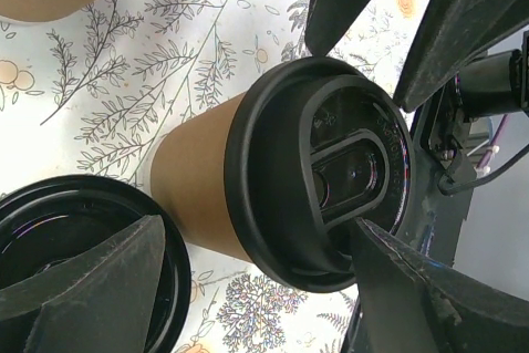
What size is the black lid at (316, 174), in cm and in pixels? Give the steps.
Actual size ≈ 8.4 cm
Edge pixels: (304, 289), (329, 59)
Apparent size = √((329 - 304)² + (289 - 59)²) = 231 px
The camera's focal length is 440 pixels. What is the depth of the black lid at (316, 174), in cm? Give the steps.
Depth = focal length · actual size / apparent size = 440 · 8.4 / 231 = 16.0 cm
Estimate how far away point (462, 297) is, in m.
0.080
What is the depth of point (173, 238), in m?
0.184
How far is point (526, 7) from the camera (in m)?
0.144
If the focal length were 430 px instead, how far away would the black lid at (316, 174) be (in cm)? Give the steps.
Depth = focal length · actual size / apparent size = 430 · 8.4 / 231 = 15.6 cm
